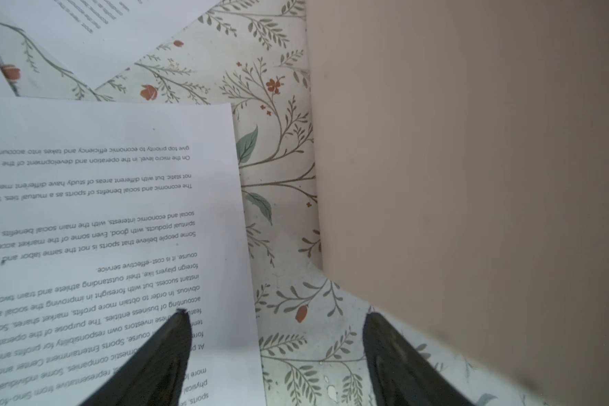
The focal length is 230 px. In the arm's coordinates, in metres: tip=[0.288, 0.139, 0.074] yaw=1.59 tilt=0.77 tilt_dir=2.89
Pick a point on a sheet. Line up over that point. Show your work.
Sheet: pixel (98, 236)
Spot straight below the gripper: (252, 302)
Error right in the image ≈ -0.093 m
Error up in the image ≈ 0.038 m
Image right, in the arm's axes = (cos(yaw), sin(yaw)) = (cos(1.59), sin(1.59)) = (-0.019, 1.000)
Image up, in the arm's axes = (-sin(yaw), cos(yaw)) = (-1.000, -0.019)
Move = error right × image right + error up × image up = -0.093 × (-0.019, 1.000) + 0.038 × (-1.000, -0.019) = (-0.036, -0.094) m
New position = tip + move = (0.288, 0.139) + (-0.036, -0.094) = (0.252, 0.045) m
Length of the move = √((-0.036)² + (-0.094)²) = 0.101 m
Already lined up (within 0.02 m)? 0.101 ≥ 0.02, so no
